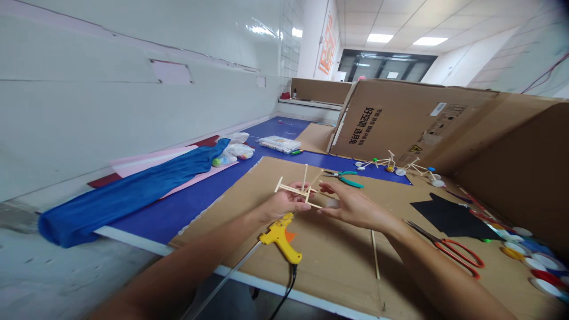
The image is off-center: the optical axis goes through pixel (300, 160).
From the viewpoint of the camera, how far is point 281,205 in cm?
29.3

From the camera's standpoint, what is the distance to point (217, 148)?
595 mm

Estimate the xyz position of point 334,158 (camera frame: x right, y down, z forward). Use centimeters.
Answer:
(18.5, -1.3, 76.5)

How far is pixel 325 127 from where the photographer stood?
1.214 meters

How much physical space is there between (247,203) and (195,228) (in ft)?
0.438

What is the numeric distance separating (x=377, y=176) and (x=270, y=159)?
1.634 ft

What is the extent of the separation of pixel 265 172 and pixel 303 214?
257 millimetres

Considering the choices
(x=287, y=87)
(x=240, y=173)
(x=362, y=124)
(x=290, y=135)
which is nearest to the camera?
(x=240, y=173)

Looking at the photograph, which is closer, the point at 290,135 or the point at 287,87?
the point at 290,135

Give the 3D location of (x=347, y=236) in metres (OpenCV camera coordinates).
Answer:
(0.123, 0.264, 0.362)

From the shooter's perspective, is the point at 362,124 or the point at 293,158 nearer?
the point at 362,124

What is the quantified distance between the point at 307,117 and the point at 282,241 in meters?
1.355

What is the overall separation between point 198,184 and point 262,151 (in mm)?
358

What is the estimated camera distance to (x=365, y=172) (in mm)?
646

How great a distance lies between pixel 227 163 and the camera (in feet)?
1.912

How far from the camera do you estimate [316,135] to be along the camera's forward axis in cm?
100.9

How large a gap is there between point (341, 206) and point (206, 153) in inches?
26.18

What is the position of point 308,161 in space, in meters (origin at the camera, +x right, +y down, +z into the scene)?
(0.041, 0.010, 0.730)

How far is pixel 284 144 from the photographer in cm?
76.4

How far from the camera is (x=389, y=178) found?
2.076 feet

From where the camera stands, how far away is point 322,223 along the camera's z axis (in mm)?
385

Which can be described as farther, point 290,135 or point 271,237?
point 290,135

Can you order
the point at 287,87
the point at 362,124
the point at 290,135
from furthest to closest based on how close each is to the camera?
1. the point at 287,87
2. the point at 290,135
3. the point at 362,124
